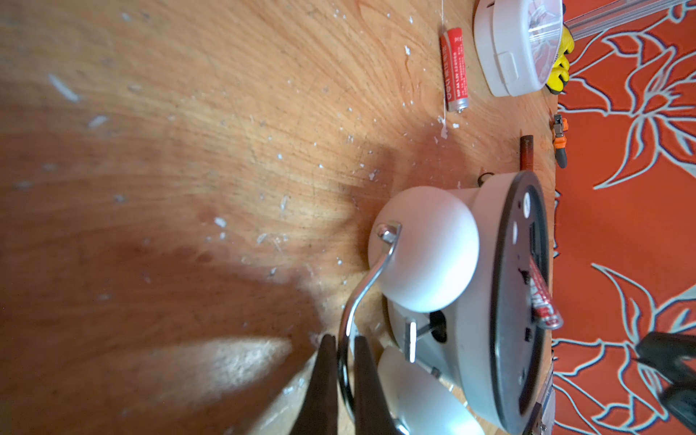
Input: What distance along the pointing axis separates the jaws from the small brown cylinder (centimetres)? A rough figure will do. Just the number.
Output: 26
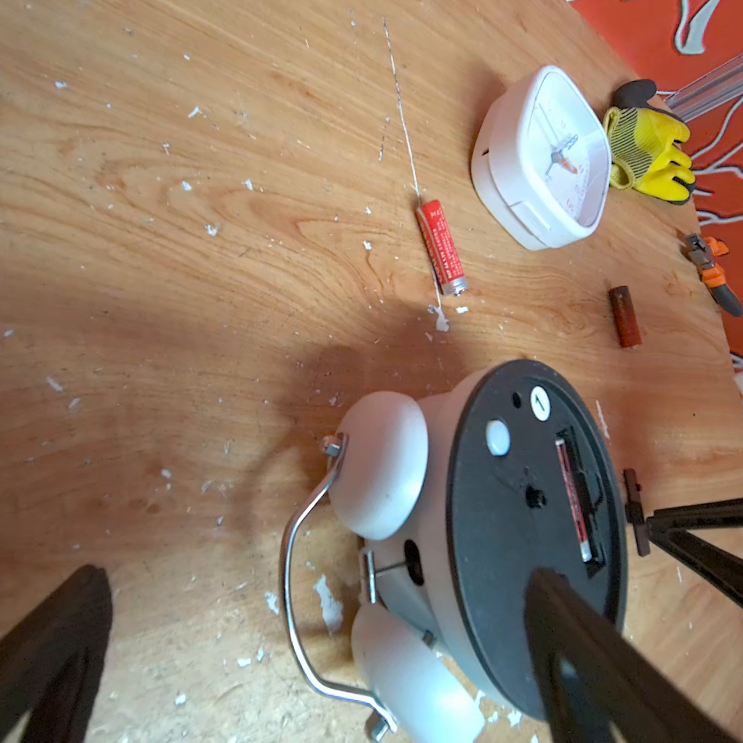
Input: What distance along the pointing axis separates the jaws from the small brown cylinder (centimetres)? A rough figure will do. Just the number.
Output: 27
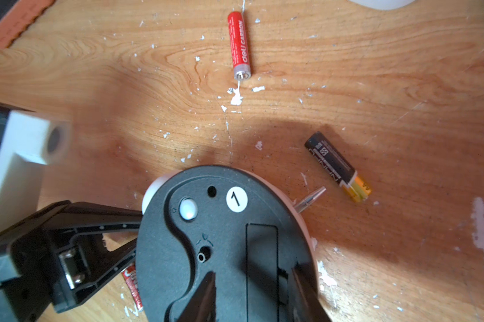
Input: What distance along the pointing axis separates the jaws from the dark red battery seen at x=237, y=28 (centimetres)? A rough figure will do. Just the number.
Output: 12
